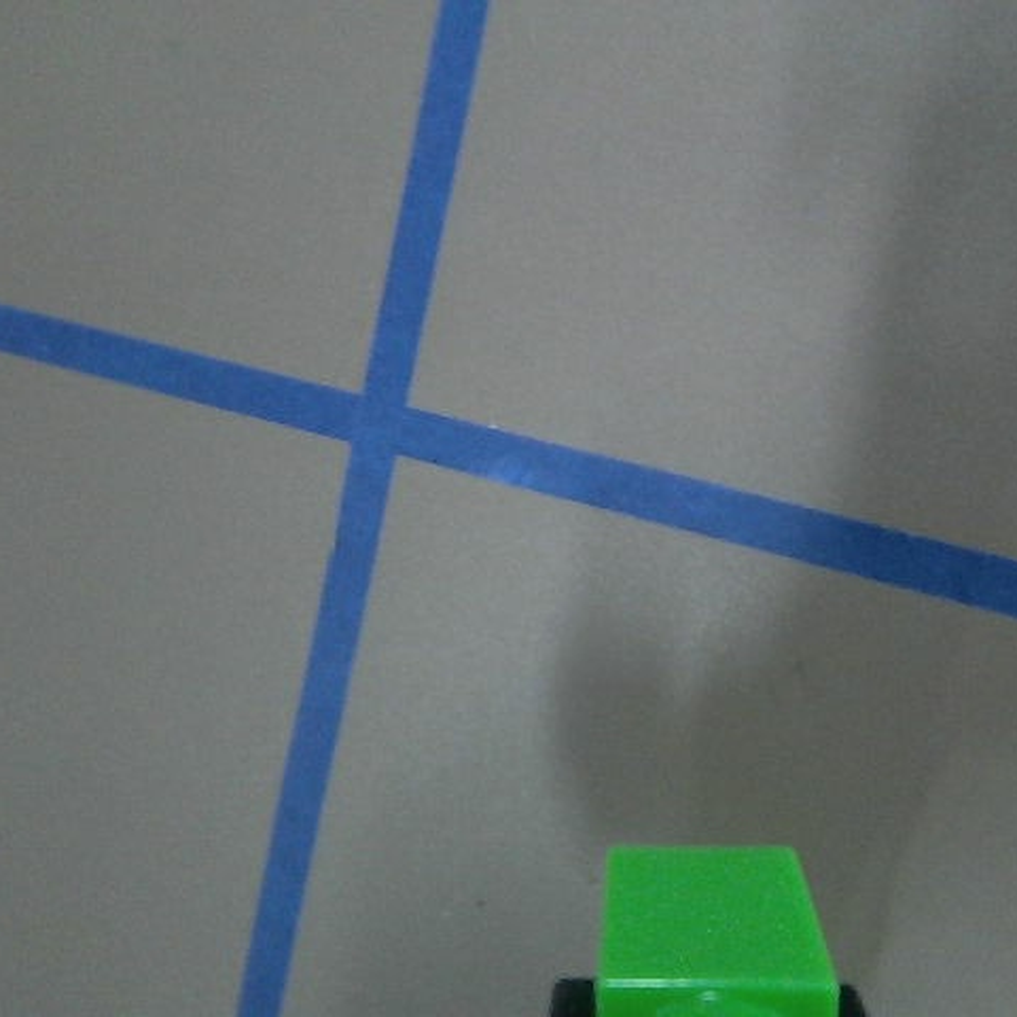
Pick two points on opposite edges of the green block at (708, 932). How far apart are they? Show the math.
True size ≈ 3.0 cm
Edges: (602, 932), (823, 932)
Apparent size = 823 − 602 = 221 px
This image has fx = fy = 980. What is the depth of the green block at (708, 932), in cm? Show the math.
Distance from the camera = focal length × true size / apparent size = 980 × 3.0 / 221 = 13.3 cm
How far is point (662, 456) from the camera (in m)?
0.19
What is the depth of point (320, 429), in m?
0.20
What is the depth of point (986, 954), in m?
0.18
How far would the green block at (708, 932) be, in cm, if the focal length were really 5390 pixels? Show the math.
Distance from the camera = focal length × true size / apparent size = 5390 × 3.0 / 221 = 73.2 cm
